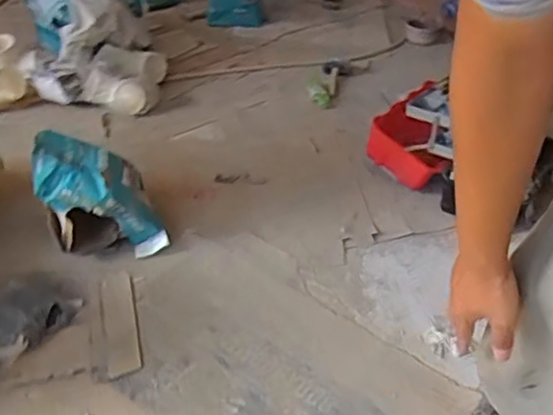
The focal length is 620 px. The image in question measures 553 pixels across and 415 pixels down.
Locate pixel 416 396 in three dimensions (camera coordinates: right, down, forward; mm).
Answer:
(305, 412, 1328)

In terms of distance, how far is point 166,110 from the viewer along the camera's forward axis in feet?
7.289

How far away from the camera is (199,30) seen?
9.108ft

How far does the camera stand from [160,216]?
1.706 meters

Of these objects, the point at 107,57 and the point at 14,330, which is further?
the point at 107,57

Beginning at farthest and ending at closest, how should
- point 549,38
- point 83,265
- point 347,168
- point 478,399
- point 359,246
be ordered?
point 347,168, point 359,246, point 83,265, point 478,399, point 549,38

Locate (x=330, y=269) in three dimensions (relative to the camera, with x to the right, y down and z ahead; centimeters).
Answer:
(14.2, 16.4, 162.4)

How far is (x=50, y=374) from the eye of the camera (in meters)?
1.294

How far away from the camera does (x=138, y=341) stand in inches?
54.53

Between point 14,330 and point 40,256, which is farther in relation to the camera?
point 40,256

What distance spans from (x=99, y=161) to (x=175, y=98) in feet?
2.764

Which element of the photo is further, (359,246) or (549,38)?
(359,246)

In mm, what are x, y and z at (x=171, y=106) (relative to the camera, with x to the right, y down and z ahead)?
(-376, -361, 2236)

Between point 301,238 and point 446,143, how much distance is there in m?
0.529

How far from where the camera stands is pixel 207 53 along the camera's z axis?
2.555m

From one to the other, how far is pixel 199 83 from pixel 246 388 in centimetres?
138.4

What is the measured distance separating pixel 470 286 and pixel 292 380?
2.549ft

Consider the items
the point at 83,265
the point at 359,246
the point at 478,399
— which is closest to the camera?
the point at 478,399

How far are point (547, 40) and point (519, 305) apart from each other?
0.292 m

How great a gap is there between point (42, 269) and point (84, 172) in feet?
0.934

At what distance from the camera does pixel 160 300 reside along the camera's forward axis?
4.896 feet

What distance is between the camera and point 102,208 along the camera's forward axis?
1478mm

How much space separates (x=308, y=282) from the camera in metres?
1.571
